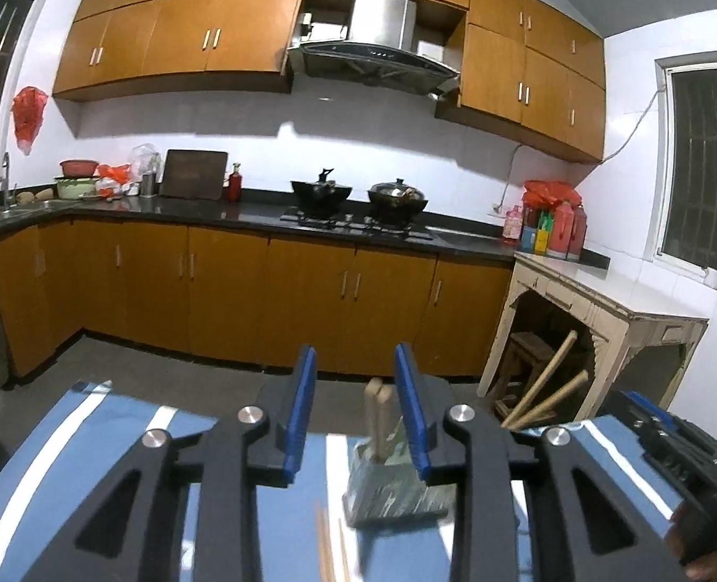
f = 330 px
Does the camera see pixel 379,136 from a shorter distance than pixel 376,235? no
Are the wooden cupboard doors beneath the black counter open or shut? The cupboard doors beneath the counter are shut.
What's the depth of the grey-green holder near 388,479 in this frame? 26 cm
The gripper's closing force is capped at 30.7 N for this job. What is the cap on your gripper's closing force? 30.7 N
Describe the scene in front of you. You are facing a kitchen with orange-brown wooden cupboards, a long black counter and a stove with two dark pans under a range hood. In front of your gripper is a blue and white striped surface with a grey-green holder containing some sticks. An old pale table stands on the right, near a window.
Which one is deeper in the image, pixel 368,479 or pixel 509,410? pixel 509,410
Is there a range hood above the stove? Yes, there is.
